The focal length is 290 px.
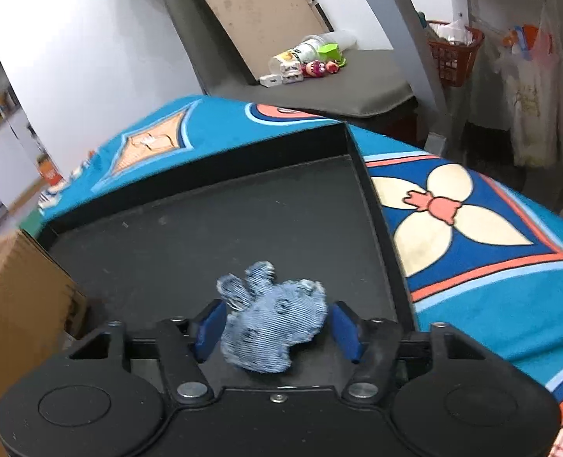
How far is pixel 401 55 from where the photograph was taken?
0.31 metres

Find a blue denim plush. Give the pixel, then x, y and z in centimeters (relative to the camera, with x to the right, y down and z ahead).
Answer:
(270, 322), at (-0.5, 4.7, 14.1)

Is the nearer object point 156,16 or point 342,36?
point 342,36

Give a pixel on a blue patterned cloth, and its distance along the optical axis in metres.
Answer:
(465, 229), 0.170 metres

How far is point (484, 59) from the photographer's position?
38.0cm

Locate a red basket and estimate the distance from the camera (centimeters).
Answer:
(454, 53), 32.1 centimeters

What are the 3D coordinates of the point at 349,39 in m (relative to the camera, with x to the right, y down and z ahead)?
(0.185, -0.515, 0.654)

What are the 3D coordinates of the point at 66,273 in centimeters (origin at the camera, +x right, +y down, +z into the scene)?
(-17.1, 3.5, 18.3)

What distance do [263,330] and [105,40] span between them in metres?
1.52

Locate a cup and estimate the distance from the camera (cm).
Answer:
(303, 51), 57.0 cm

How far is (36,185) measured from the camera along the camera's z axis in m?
1.81

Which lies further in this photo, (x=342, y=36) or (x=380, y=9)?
(x=342, y=36)

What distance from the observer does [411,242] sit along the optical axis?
0.582 ft

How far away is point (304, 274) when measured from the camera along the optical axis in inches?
7.08

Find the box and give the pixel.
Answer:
[9, 303]

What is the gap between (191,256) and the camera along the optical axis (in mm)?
216

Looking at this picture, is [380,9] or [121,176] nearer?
[380,9]

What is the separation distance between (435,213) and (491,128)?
55.3cm

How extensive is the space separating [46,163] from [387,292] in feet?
7.03

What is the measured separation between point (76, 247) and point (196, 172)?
17.9cm

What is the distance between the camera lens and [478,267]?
0.15 metres

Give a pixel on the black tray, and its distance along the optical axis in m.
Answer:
(255, 229), 0.217 m

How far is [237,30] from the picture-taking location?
553mm
